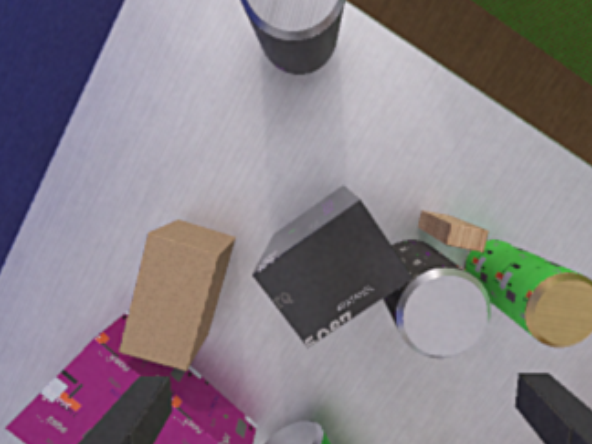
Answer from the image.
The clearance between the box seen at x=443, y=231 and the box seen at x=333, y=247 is 3.7cm.
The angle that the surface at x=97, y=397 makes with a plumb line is 90°.
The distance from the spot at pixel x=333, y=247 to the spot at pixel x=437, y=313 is 9.4cm.
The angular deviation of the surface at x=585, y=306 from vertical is 90°.
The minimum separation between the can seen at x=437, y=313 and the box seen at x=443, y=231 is 1.1cm.
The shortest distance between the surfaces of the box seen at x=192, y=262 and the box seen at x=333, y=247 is 3.4cm.
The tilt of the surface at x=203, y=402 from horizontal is 90°.
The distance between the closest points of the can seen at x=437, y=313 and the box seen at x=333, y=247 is 1.3cm.
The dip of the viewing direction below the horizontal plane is 82°.
